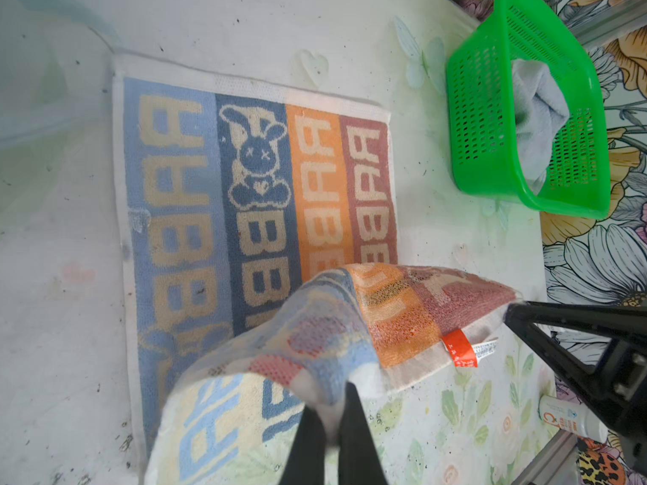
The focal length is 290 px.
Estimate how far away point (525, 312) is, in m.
0.202
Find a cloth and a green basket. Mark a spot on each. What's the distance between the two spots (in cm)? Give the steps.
Cloth: at (534, 119), depth ≈ 32.6 cm
Green basket: at (525, 32), depth ≈ 41.0 cm
Difference in the image plane ≈ 15.7 cm
Depth difference = 41.0 - 32.6 = 8.4 cm
Distance = sqrt(difference in the image plane^2 + depth difference^2) = sqrt(15.7^2 + 8.4^2) = 17.8 cm
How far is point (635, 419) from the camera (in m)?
0.160
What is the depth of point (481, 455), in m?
0.402
